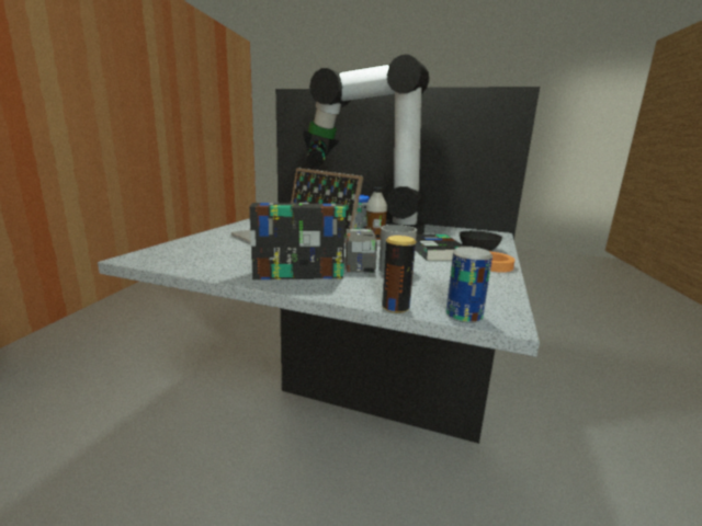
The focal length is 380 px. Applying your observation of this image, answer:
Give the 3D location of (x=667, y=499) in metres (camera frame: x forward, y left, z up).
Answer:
(1.437, -1.198, -0.895)

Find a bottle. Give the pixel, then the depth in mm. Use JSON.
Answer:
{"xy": [376, 213], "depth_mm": 1127}

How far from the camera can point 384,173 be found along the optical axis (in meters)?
1.487

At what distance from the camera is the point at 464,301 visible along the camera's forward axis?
0.648 m

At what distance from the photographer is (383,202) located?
113.1cm

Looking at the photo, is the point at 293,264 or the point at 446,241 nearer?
the point at 293,264

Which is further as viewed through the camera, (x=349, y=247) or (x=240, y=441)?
(x=240, y=441)

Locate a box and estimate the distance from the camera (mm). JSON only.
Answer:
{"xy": [297, 240], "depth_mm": 813}

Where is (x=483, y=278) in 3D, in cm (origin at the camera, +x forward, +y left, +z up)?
(63.6, -22.1, -2.7)

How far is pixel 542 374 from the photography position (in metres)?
2.212

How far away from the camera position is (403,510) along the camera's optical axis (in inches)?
53.27

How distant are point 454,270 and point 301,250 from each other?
0.335 meters

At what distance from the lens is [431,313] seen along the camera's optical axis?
693mm

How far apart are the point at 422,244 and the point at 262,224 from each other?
1.526 feet

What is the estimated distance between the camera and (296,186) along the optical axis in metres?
1.296

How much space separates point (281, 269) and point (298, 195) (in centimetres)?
51.9

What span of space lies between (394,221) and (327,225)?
21.56 inches

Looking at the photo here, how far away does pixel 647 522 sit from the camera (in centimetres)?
134.4

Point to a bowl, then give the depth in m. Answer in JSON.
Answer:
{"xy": [479, 242], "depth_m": 1.071}

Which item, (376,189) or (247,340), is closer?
(376,189)

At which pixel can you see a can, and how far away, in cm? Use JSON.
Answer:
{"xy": [398, 273], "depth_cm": 66.2}
